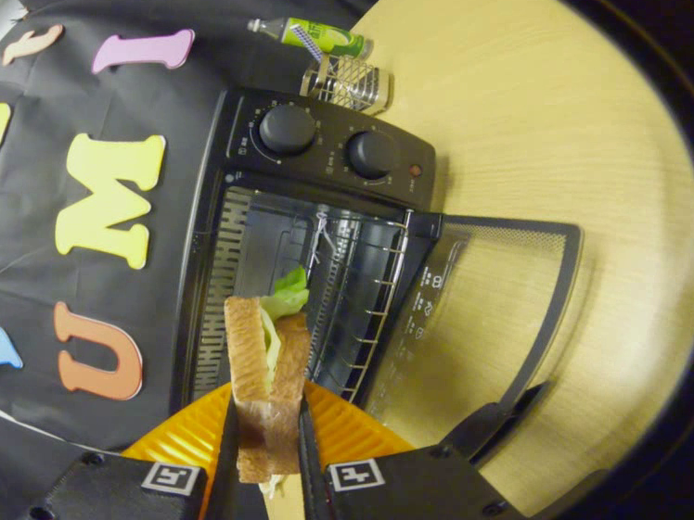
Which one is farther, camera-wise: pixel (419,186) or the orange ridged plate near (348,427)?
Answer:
Pixel (419,186)
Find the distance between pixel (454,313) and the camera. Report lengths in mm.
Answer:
211 millimetres
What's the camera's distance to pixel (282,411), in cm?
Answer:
10 centimetres
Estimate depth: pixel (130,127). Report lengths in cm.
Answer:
50 centimetres
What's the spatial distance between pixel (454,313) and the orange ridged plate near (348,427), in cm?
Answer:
15 centimetres
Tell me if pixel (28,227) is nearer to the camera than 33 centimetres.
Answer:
Nope
